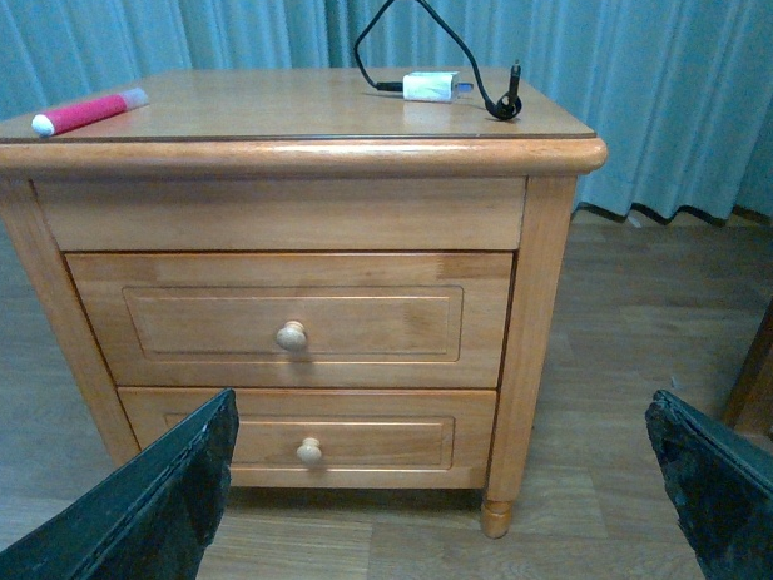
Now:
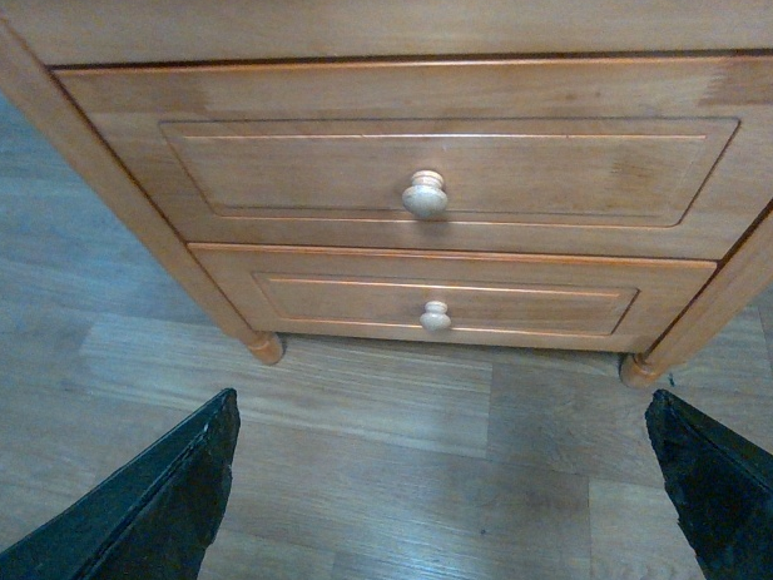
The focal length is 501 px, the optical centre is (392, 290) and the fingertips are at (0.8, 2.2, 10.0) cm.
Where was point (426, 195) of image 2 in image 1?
[291, 333]
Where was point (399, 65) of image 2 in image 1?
[272, 255]
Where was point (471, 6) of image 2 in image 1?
[307, 226]
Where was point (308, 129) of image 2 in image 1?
[219, 293]
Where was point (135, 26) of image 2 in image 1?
[124, 230]
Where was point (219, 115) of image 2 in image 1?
[164, 283]
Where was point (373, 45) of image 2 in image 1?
[259, 244]
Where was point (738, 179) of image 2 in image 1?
[478, 325]
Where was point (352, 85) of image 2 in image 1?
[246, 266]
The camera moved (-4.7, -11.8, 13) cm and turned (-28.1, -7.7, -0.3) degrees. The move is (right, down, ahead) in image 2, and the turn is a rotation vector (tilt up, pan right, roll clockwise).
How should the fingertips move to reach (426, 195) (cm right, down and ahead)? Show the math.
Match in image 1: (291, 333)
Lens distortion: small
Corrected for the turn = (291, 333) rotated by (28.1, 7.7, 0.3) degrees = (356, 76)
Parallax in y = 76 - 195 = -119 px
Pixels from centre = 76 - 290 = -214 px
Depth = (focal length × move down - pixels from centre × move ahead) / parallax = (501 × (-11.8) - (-214) × 13) / (-119) = (-5911.8 - (-2782)) / (-119) = -3129.8 / (-119) = 26.3 cm
Right of the camera = (x - centre x) × depth / focal length = (426 - 392) × 26.3 / 501 = 1.8 cm
Down from the camera = (y - centre y) × depth / focal length = (195 - 290) × 26.3 / 501 = -5.0 cm
Offset = (right, down, depth) - fingertips = (1.8, -5.0, 26.3) - (0.8, 2.2, 10.0) = (1.0, -7.2, 16.3) cm
If I closed now, would that point be between the fingertips? no
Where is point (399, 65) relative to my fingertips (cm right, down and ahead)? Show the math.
Match in image 1: (272, 255)
Lens distortion: small
Corrected for the turn = (272, 255) rotated by (28.1, 7.7, 0.3) degrees = (329, -20)
Parallax in y = -20 - 65 = -85 px
Pixels from centre = -20 - 290 = -310 px
Depth = (focal length × move down - pixels from centre × move ahead) / parallax = (501 × (-11.8) - (-310) × 13) / (-85) = (-5911.8 - (-4030)) / (-85) = -1881.8 / (-85) = 22.1 cm
Right of the camera = (x - centre x) × depth / focal length = (399 - 392) × 22.1 / 501 = 0.3 cm
Down from the camera = (y - centre y) × depth / focal length = (65 - 290) × 22.1 / 501 = -9.9 cm
Offset = (right, down, depth) - fingertips = (0.3, -9.9, 22.1) - (0.8, 2.2, 10.0) = (-0.5, -12.1, 12.1) cm
If I closed now, would that point be between the fingertips? no
